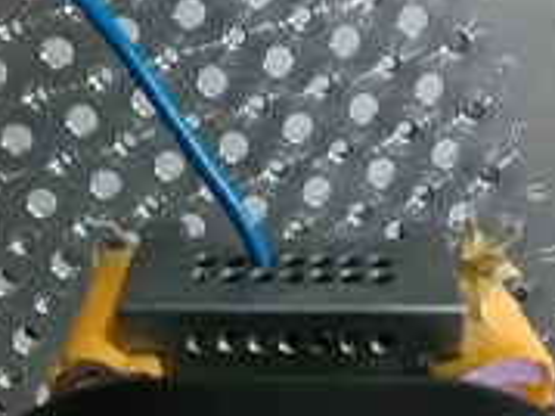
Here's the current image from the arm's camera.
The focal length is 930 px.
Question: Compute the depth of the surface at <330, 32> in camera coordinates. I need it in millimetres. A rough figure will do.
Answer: 265

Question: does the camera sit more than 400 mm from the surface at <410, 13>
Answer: No

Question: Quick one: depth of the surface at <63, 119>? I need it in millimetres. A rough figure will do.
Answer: 272

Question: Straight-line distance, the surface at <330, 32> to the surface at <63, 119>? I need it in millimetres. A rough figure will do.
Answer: 81

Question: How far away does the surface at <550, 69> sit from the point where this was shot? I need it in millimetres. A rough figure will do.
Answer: 267

